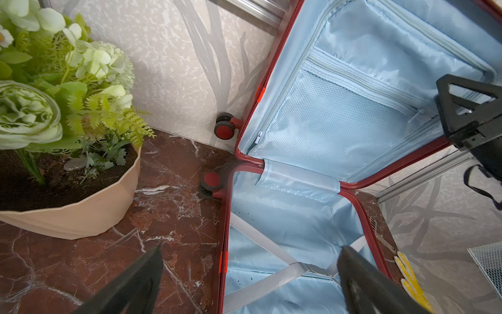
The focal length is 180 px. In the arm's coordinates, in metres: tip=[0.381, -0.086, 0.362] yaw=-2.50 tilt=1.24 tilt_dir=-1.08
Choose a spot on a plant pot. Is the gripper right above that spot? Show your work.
Plant pot: at (82, 219)
Where the gripper would land: (176, 306)
Offset right in the picture: about -0.164 m
Offset up in the picture: about 0.078 m
Picture right, in the arm's axes = (cos(yaw), sin(yaw)) = (cos(-2.50), sin(-2.50)) = (-0.801, -0.598)
Picture up, in the arm's axes = (-sin(yaw), cos(yaw)) = (0.598, -0.801)
Move = offset right * picture right + offset up * picture up = -0.164 * (-0.801, -0.598) + 0.078 * (0.598, -0.801) = (0.178, 0.036) m
Target = tip + move = (0.381, -0.086) + (0.178, 0.036) = (0.559, -0.050) m
Length of the move = sqrt(0.178^2 + 0.036^2) = 0.182 m
Lined up (within 0.02 m)? 0.182 >= 0.02, so no
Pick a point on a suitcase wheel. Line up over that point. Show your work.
Suitcase wheel: at (223, 117)
Where the gripper would land: (176, 306)
Offset right in the picture: about 0.010 m
Offset up in the picture: about 0.386 m
Picture right, in the arm's axes = (cos(yaw), sin(yaw)) = (cos(-2.50), sin(-2.50)) = (-0.801, -0.598)
Picture up, in the arm's axes = (-sin(yaw), cos(yaw)) = (0.598, -0.801)
Move = offset right * picture right + offset up * picture up = 0.010 * (-0.801, -0.598) + 0.386 * (0.598, -0.801) = (0.223, -0.315) m
Target = tip + move = (0.381, -0.086) + (0.223, -0.315) = (0.604, -0.401) m
Length of the move = sqrt(0.223^2 + (-0.315)^2) = 0.386 m
Lined up to begin with (within 0.02 m)? 0.386 >= 0.02, so no
